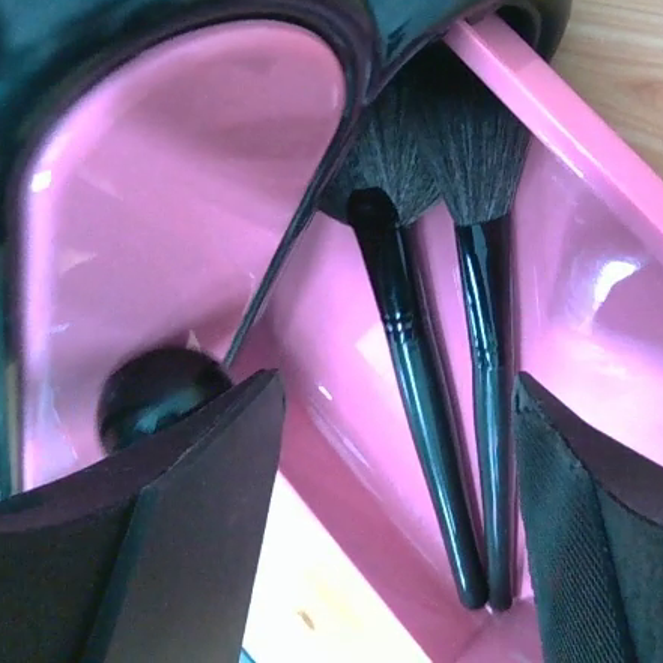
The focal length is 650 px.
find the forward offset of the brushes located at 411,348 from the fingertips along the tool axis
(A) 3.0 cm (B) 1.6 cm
(A)
